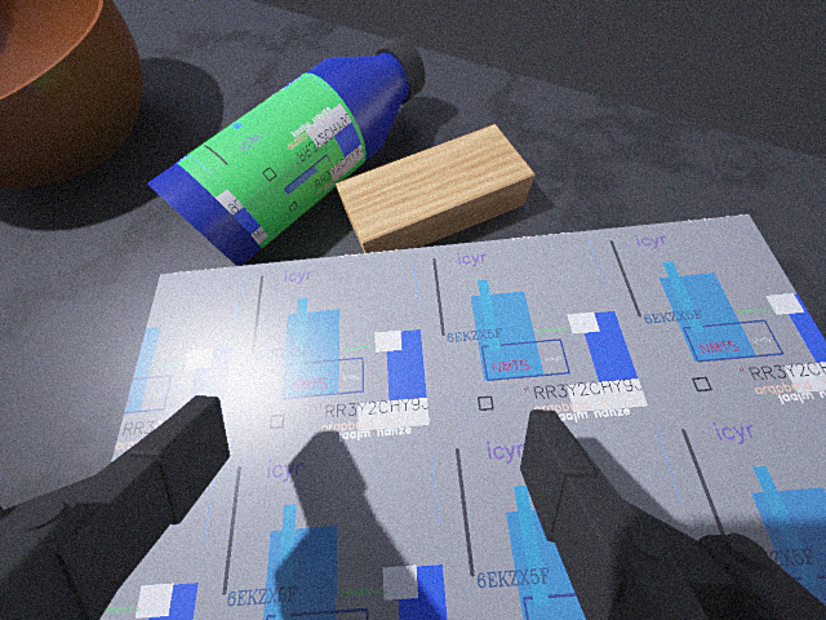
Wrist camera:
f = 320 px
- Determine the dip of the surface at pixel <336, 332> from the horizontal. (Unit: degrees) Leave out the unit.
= 0
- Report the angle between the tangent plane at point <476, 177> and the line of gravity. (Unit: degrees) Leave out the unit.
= 90
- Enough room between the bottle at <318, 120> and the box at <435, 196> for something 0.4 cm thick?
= yes
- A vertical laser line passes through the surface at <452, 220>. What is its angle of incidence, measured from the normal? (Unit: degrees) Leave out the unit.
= 90
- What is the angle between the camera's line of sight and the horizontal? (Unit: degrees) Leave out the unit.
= 67
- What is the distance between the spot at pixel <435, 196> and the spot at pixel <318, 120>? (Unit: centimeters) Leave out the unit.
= 6.6
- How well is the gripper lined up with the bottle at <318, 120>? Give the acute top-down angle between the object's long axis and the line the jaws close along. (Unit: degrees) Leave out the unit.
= 51
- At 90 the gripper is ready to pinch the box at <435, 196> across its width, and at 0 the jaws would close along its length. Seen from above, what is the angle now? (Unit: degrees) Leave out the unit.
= 26
